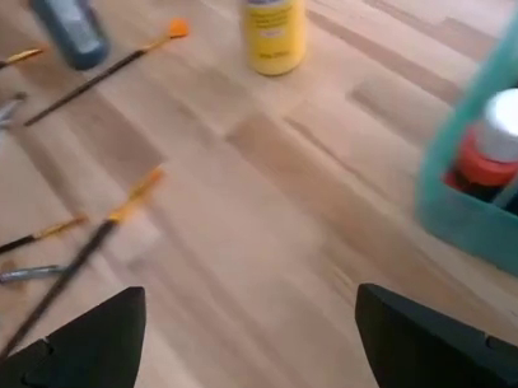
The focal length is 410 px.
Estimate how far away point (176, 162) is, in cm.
33.1
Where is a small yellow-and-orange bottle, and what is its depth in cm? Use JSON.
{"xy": [264, 29], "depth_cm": 30.3}
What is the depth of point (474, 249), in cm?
25.1
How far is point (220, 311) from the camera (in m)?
0.276
